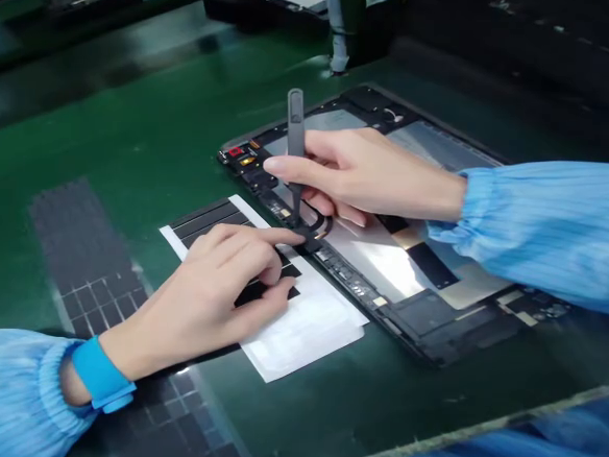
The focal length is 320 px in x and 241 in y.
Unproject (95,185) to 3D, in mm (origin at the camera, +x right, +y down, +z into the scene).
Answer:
(-199, -56, 275)

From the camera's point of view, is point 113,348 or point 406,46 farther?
point 406,46

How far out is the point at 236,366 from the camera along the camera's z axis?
19.6 cm

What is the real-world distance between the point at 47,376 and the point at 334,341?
0.534ft

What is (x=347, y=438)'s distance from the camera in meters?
0.179

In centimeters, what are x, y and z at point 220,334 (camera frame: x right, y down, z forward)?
(-4.7, 7.7, 17.2)

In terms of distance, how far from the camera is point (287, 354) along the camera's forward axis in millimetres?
194

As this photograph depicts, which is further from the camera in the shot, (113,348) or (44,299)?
(44,299)

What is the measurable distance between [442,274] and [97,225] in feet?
0.864

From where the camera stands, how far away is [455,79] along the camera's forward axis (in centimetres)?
30.1

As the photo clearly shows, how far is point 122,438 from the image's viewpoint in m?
0.171

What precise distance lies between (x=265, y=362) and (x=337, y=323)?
0.176 feet

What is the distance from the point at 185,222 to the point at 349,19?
0.265 metres

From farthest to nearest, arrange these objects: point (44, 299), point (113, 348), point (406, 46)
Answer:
point (406, 46) → point (44, 299) → point (113, 348)

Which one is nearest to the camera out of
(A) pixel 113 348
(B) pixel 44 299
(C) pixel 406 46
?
(A) pixel 113 348

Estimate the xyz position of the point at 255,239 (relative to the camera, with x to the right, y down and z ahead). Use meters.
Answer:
(-0.028, 0.008, 0.177)

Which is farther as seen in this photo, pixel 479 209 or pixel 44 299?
pixel 44 299

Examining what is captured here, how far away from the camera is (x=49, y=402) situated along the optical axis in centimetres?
13.7

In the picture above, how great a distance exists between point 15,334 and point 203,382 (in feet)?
0.429

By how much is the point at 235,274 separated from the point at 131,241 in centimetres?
13.2

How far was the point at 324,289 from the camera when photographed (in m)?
0.220

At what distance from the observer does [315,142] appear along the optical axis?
208 millimetres

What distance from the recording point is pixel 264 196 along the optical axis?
247 millimetres
